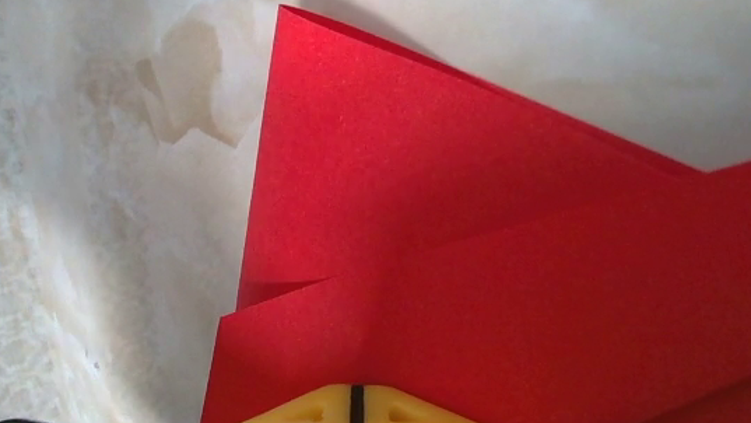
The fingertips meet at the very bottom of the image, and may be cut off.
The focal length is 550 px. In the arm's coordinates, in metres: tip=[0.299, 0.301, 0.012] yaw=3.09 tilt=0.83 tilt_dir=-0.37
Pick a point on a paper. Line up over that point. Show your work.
Paper: at (483, 255)
Where the gripper would land: (373, 407)
Error right in the picture ~ 0.023 m
Error up in the picture ~ 0.033 m
Picture right, in the arm's axes = (cos(yaw), sin(yaw)) = (cos(3.09), sin(3.09)) = (-0.999, 0.052)
Picture up, in the arm's axes = (-sin(yaw), cos(yaw)) = (-0.052, -0.999)
Move = error right * picture right + error up * picture up = 0.023 * (-0.999, 0.052) + 0.033 * (-0.052, -0.999) = (-0.025, -0.032) m
Goal = tip + move = (0.299, 0.301) + (-0.025, -0.032) = (0.274, 0.269) m
Length of the move = sqrt((-0.025)**2 + (-0.032)**2) = 0.041 m
Lined up to begin with (within 0.02 m)? 0.041 >= 0.02, so no
